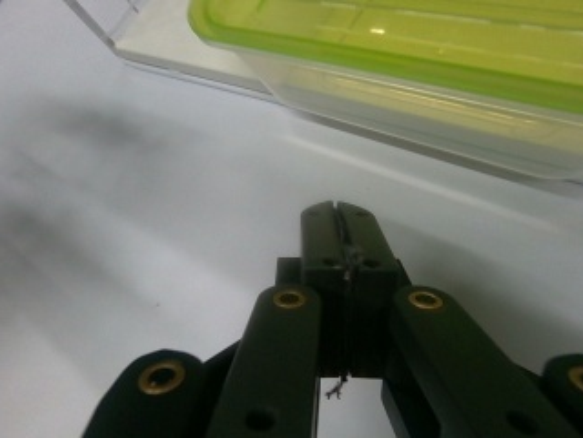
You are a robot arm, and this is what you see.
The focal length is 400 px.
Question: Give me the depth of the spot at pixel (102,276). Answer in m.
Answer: 0.187

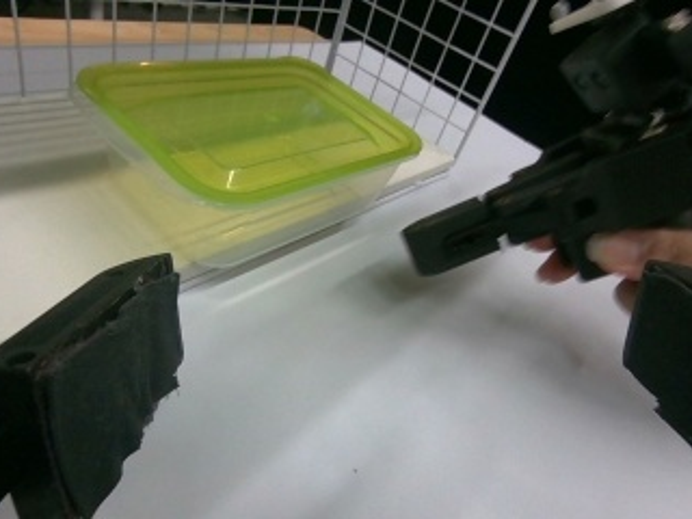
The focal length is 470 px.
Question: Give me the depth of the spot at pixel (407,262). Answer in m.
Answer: 0.288

